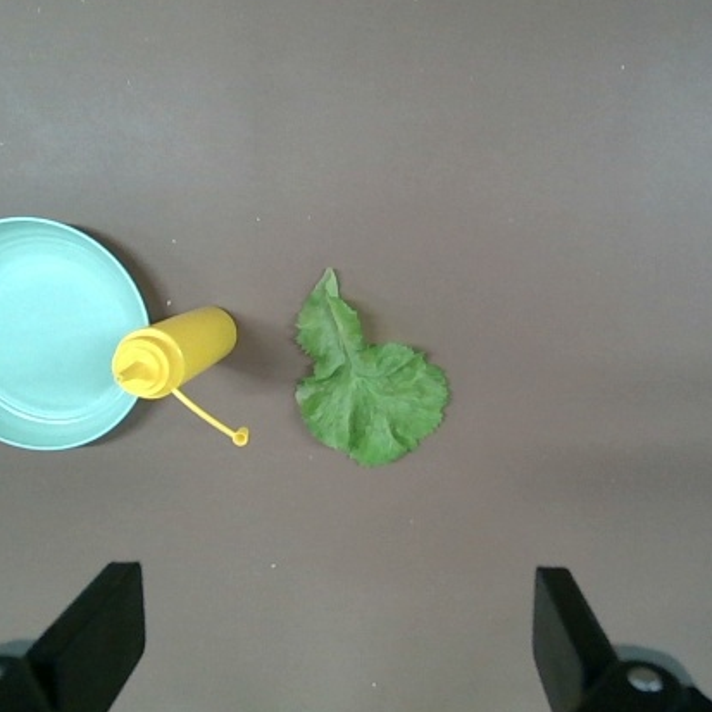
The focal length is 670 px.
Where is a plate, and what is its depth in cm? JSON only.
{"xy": [31, 333], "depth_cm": 57.7}
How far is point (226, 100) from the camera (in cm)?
54.0
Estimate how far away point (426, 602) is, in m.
0.613
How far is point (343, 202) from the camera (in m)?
0.551
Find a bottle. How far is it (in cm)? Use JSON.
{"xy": [178, 350], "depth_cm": 44.0}
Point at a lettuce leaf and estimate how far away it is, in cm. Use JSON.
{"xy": [373, 393], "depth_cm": 57.2}
